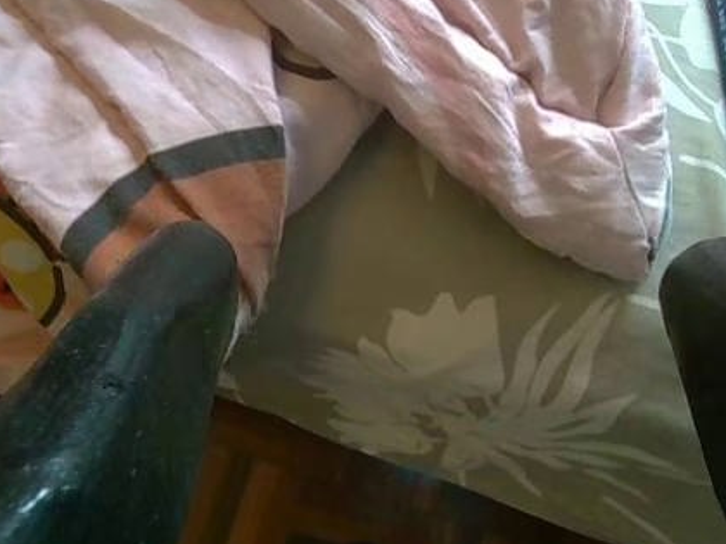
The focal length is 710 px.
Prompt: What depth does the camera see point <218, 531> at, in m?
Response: Maybe 0.653 m.

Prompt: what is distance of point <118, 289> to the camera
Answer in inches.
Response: Maybe 3.1 in.

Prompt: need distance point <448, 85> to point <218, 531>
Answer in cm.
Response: roughly 53.8 cm

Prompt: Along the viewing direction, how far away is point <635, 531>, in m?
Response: Maybe 0.404 m.

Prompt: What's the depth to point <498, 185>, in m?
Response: It's 0.250 m away.

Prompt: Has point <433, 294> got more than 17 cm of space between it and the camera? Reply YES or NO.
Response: YES

